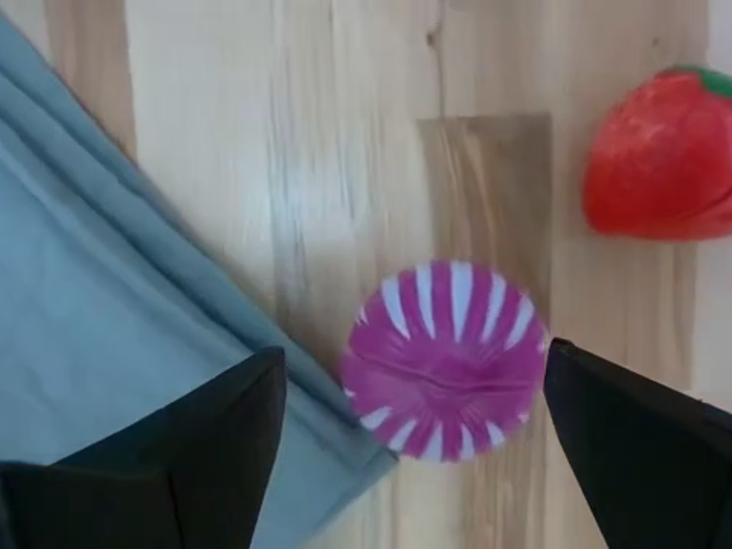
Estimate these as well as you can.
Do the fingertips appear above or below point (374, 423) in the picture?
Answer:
The fingertips appear above point (374, 423) in the picture.
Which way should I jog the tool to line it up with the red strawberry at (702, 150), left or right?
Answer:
Right!
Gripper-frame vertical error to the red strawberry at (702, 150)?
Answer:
It's 4.5 centimeters up in the gripper's frame.
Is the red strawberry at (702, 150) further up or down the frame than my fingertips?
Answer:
The red strawberry at (702, 150) is further up in the frame.
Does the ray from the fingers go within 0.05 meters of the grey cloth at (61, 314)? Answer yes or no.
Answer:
No.
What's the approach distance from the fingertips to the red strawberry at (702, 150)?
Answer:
1.7 centimeters along the approach axis.
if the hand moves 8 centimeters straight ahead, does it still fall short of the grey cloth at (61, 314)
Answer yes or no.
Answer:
No.
